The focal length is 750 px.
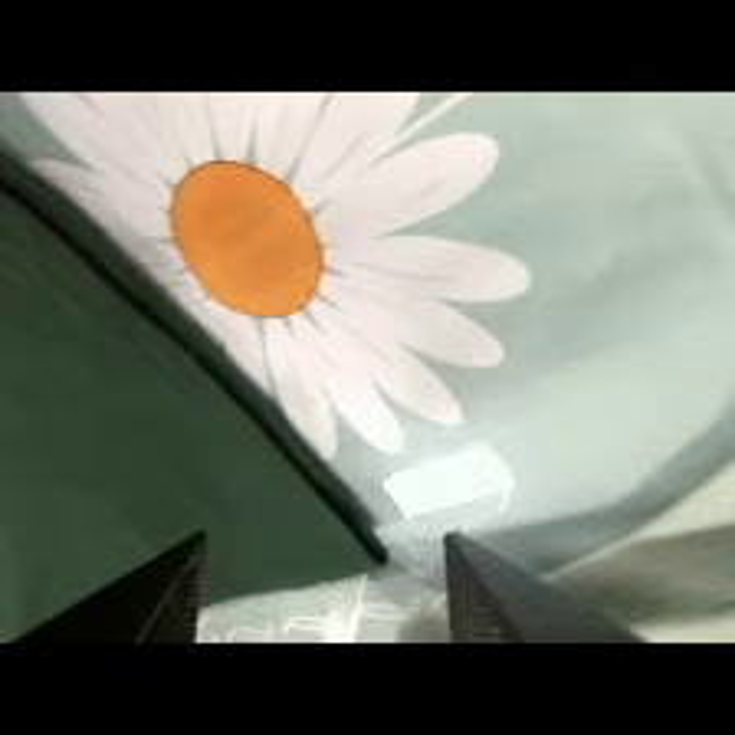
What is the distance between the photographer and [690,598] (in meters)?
0.180

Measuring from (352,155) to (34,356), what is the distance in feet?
0.432

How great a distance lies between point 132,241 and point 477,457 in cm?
10.0

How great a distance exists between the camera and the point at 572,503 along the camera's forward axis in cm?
17.8

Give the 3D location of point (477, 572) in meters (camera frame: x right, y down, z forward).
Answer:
(0.035, 0.037, 0.168)

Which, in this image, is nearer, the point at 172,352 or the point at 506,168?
the point at 506,168

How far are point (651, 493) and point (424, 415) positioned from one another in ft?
0.174

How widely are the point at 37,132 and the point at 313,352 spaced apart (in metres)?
0.083

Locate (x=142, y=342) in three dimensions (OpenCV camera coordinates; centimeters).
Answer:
(-4.9, -1.8, 20.9)

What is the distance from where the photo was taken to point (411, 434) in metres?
0.187

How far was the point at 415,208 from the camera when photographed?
5.83 inches

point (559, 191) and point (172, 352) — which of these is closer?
point (559, 191)

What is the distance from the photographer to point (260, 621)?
278mm

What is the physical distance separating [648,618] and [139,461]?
0.156m

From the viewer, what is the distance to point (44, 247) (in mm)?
201

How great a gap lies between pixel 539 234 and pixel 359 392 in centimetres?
6.2

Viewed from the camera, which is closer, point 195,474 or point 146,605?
point 146,605

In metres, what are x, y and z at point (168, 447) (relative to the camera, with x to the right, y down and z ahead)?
(-0.047, 0.012, 0.234)

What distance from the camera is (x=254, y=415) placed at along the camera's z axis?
0.684 feet

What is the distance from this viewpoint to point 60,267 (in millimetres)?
203

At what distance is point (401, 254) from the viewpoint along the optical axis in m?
0.156
